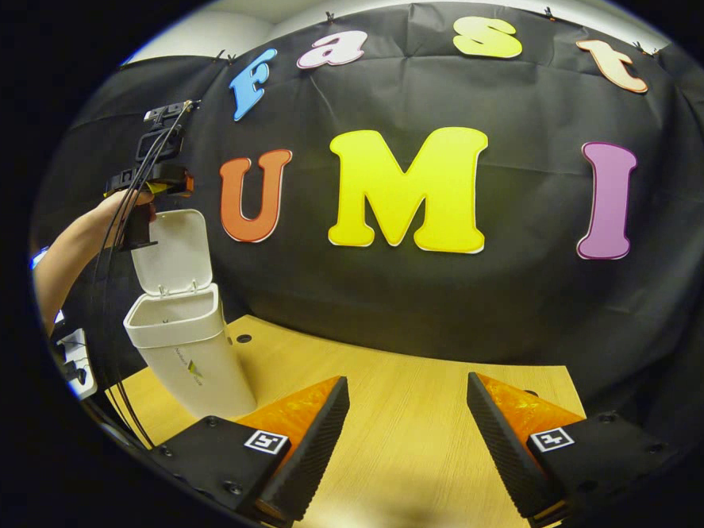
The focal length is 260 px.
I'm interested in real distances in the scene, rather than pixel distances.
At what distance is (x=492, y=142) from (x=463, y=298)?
1.259ft

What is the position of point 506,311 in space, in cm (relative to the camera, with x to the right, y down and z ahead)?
(33.6, 12.2, 47.2)

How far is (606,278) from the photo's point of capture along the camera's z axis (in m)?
0.34

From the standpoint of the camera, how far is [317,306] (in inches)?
26.88

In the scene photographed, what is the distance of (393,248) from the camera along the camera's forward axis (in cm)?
53.4

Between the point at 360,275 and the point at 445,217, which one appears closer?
the point at 445,217

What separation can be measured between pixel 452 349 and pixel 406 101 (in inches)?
27.49

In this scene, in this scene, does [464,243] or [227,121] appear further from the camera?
[227,121]

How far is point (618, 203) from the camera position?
0.28 m

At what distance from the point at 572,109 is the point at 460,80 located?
10.57 inches

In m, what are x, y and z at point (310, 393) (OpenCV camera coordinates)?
(-0.027, 0.081, 0.124)

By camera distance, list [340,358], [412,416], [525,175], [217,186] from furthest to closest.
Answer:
1. [217,186]
2. [340,358]
3. [412,416]
4. [525,175]

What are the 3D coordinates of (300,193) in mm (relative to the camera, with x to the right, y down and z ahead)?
(-136, -198, 606)

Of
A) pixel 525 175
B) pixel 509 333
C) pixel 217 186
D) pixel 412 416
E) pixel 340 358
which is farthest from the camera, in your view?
pixel 217 186

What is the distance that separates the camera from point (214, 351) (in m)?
0.38

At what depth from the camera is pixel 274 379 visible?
0.56 meters

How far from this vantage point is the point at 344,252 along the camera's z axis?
0.59m

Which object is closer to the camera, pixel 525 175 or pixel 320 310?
pixel 525 175

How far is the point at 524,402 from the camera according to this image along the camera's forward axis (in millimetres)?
84

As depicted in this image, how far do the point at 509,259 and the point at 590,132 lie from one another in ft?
1.28

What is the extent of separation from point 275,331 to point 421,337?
47.6 centimetres

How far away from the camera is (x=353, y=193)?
0.54 m

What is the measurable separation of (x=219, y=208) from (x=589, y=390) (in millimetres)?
1359
